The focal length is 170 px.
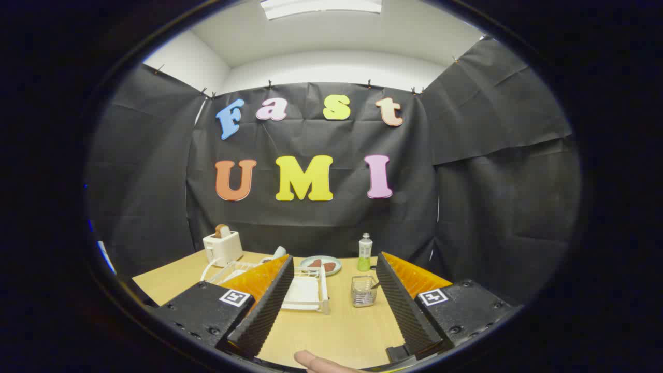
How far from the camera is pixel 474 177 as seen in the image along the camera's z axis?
62.1 centimetres

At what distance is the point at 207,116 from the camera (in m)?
0.892

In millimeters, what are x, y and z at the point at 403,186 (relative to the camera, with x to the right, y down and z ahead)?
(428, -30, 1002)

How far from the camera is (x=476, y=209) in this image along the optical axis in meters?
0.599

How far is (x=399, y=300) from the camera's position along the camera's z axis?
0.077 metres

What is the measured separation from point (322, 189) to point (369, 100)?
0.824 metres

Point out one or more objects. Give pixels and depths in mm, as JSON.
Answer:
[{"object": "toaster", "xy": [222, 248], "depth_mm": 590}, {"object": "bottle", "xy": [365, 252], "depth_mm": 667}, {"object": "basket", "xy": [363, 291], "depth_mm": 395}, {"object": "dish rack", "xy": [305, 290], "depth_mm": 494}]

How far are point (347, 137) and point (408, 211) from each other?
2.188ft

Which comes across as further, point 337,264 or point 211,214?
point 211,214

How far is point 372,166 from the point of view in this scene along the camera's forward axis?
0.986m

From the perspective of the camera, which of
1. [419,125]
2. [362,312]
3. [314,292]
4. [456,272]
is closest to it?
[362,312]

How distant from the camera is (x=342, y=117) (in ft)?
3.373

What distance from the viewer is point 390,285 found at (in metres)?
0.098

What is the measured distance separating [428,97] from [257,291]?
1423mm

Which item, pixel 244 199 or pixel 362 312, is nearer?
pixel 362 312

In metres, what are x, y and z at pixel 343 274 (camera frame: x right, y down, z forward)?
(0.032, 0.423, 0.646)

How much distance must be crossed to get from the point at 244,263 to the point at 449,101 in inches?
59.07

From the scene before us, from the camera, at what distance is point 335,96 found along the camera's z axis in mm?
1036
